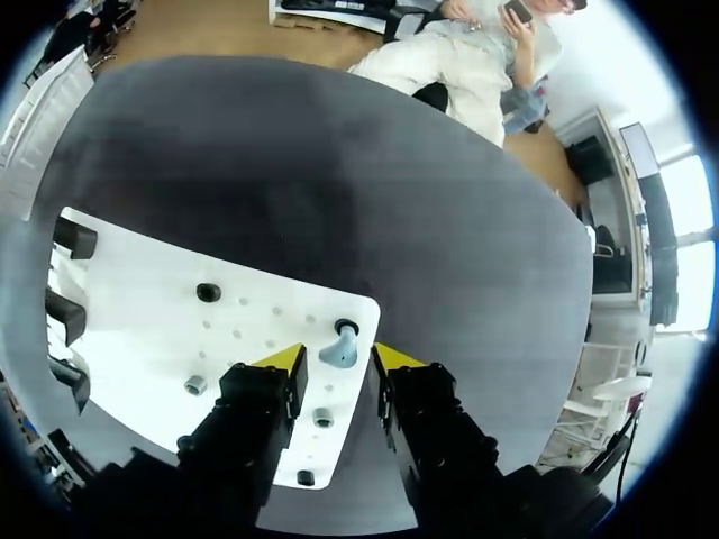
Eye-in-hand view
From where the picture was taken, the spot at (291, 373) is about 8 centimeters away.
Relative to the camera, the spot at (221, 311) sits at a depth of 12 centimeters.
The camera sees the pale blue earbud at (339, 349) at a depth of 10 centimeters.
